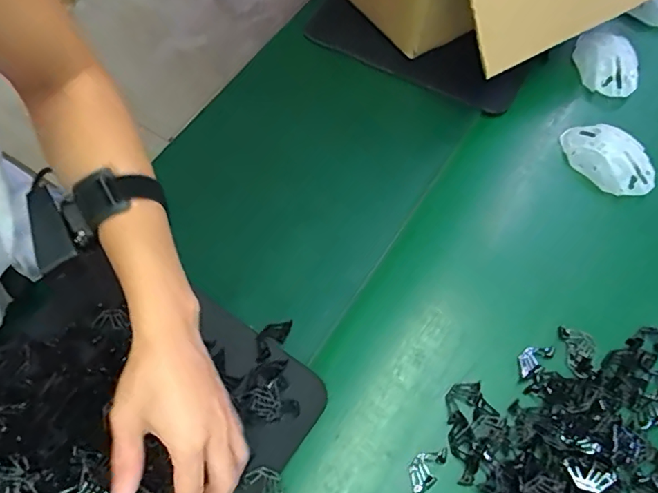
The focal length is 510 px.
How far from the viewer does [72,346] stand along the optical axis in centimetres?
50.4

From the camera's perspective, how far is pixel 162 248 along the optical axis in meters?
0.388

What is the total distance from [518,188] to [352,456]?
1.175ft

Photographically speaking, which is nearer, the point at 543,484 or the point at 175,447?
the point at 175,447

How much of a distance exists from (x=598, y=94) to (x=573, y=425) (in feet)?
1.422

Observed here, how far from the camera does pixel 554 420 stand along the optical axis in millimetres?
478

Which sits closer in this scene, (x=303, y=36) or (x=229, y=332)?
(x=229, y=332)

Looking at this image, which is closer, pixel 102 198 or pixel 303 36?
pixel 102 198

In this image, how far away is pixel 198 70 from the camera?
5.617 ft

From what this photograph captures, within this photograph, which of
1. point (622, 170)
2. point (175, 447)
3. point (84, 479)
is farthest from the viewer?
point (622, 170)

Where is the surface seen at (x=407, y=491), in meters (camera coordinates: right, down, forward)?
(0.072, 0.226, 0.454)

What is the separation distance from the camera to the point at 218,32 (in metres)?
1.765

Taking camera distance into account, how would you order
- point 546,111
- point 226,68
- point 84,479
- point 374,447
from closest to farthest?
point 84,479 → point 374,447 → point 546,111 → point 226,68

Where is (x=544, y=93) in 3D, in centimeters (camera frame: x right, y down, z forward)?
(28.3, -20.0, 67.6)

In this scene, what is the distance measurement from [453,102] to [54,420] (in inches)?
22.25

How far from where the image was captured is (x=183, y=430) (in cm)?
34.5

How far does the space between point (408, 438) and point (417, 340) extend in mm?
100

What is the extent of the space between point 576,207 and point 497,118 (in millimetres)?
151

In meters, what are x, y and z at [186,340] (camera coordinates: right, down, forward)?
(-0.103, 0.068, 0.364)

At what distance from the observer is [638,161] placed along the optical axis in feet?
1.957

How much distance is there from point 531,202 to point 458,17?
0.727ft

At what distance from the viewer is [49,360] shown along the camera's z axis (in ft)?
1.640

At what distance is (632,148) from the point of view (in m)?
0.597
